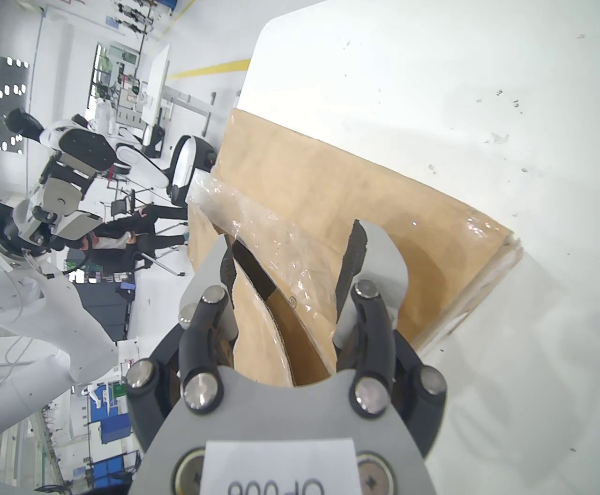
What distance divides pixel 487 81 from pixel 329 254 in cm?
25.4

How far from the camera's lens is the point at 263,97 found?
529mm

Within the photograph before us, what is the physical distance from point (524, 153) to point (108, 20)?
8.03 metres

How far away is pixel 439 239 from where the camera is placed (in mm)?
97

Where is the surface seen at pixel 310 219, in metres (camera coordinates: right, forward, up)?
(0.013, 0.155, 0.015)

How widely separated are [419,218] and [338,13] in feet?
1.53

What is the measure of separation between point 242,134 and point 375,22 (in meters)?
0.28

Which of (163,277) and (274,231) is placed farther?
(163,277)

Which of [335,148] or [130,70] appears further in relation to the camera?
[130,70]

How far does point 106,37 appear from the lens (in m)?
4.74

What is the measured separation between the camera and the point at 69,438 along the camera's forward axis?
4.19m

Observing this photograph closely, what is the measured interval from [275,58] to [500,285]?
604mm

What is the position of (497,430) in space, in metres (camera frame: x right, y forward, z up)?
(0.195, 0.184, -0.176)

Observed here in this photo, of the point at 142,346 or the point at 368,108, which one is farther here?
the point at 142,346

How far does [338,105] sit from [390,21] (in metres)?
0.13

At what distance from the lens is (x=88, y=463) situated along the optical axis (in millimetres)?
4134

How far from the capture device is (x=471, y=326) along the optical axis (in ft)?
0.69

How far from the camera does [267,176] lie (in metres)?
0.20

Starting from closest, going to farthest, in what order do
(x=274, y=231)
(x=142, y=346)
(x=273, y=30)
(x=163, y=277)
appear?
(x=274, y=231), (x=273, y=30), (x=163, y=277), (x=142, y=346)

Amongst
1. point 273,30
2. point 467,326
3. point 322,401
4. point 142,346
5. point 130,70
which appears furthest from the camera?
point 130,70

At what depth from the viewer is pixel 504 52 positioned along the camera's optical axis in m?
0.19

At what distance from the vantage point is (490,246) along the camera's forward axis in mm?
83

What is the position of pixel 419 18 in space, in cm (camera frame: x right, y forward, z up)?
(16.6, 25.5, 28.5)
